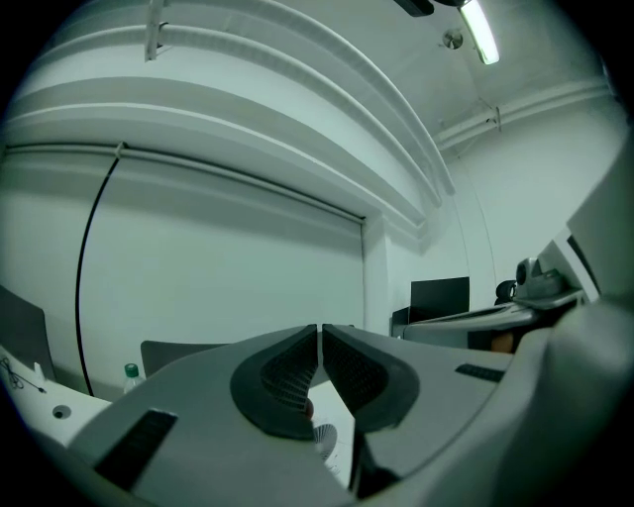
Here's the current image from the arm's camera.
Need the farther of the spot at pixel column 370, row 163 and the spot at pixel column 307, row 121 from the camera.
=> The spot at pixel column 370, row 163
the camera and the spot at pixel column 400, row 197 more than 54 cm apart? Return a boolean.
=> True
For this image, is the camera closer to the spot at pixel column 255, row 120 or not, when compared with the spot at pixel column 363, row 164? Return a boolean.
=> True
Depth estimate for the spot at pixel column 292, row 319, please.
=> ~76.4 cm
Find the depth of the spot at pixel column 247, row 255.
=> ~68.9 cm
